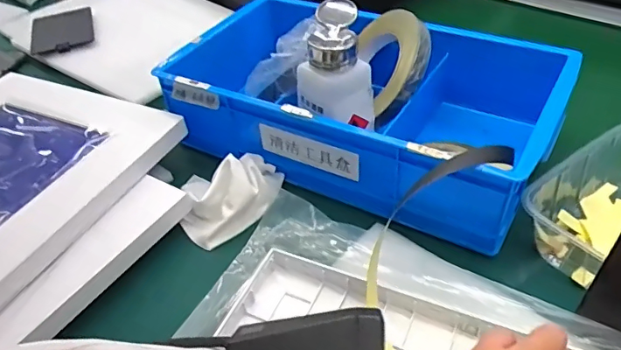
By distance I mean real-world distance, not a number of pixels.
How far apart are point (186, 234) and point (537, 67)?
1.339 feet

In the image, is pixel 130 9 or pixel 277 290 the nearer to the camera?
pixel 277 290

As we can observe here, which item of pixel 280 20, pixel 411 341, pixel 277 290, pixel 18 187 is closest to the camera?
pixel 411 341

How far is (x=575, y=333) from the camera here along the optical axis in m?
0.325

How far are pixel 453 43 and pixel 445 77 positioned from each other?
1.37 inches

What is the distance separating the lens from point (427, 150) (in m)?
0.369

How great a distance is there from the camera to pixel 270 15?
0.601 meters

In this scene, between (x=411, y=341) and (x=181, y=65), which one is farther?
(x=181, y=65)

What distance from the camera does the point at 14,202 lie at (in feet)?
1.360

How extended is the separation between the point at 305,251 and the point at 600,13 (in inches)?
27.28

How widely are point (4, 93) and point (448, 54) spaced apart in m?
0.463

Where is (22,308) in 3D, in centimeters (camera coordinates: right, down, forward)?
(-20.9, 9.7, 36.0)

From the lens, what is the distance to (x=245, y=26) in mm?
572

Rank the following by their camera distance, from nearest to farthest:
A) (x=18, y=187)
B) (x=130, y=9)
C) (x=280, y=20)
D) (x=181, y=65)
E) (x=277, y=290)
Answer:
(x=277, y=290)
(x=18, y=187)
(x=181, y=65)
(x=280, y=20)
(x=130, y=9)

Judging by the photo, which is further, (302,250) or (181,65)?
(181,65)

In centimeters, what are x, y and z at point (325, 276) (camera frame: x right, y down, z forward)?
(1.1, 7.5, 36.9)

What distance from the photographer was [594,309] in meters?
0.326

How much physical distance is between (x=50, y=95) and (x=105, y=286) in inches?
10.19

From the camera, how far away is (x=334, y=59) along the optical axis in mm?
410

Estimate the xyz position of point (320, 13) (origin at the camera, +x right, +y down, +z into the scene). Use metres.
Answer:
(0.008, -0.134, 0.426)

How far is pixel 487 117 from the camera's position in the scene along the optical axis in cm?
56.4

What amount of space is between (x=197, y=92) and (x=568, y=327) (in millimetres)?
354

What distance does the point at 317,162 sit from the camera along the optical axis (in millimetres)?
443
